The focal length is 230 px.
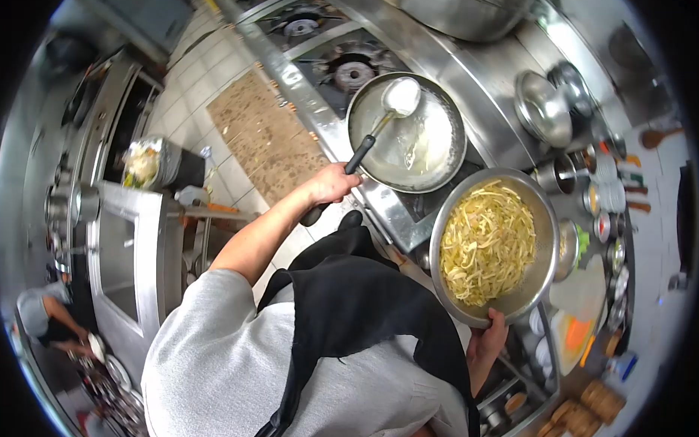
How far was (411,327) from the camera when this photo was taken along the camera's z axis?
197 millimetres

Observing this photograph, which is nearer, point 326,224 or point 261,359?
point 261,359

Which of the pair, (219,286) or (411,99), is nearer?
(219,286)

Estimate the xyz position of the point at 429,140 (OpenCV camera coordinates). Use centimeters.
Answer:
(20.4, -19.9, 54.3)

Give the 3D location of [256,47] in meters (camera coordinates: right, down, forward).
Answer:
(-0.366, -0.686, 0.681)

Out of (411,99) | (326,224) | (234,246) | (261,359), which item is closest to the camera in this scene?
(261,359)

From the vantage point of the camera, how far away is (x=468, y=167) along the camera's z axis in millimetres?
632

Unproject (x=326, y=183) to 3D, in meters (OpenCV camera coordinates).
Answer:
(-0.041, -0.063, 0.411)

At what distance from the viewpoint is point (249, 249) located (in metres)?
0.336

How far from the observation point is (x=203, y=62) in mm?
1343

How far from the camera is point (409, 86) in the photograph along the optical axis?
1.435 feet

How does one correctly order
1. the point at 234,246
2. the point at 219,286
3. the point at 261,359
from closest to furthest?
the point at 261,359, the point at 219,286, the point at 234,246

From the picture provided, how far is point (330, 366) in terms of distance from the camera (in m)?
0.166

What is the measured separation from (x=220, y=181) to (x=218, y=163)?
12.5cm

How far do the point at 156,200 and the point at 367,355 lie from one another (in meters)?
0.701

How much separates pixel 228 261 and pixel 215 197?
1.310 meters

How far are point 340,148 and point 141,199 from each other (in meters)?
0.666

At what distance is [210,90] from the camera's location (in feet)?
4.458

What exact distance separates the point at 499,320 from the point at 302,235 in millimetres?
1204

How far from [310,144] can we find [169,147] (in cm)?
88.8

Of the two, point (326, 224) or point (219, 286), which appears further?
point (326, 224)

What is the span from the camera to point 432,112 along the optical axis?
0.516 metres

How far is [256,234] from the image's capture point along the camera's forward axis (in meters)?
0.348
